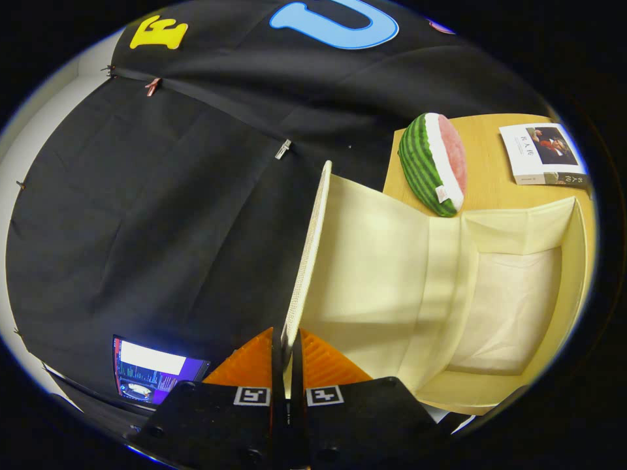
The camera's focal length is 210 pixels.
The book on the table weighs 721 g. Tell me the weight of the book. The book weighs 721 g.
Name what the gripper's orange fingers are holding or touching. the edge of the cream box's lid
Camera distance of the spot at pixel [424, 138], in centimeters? 39 centimetres
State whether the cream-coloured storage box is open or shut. open
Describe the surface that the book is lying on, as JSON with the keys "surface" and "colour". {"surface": "table", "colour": "light wood"}
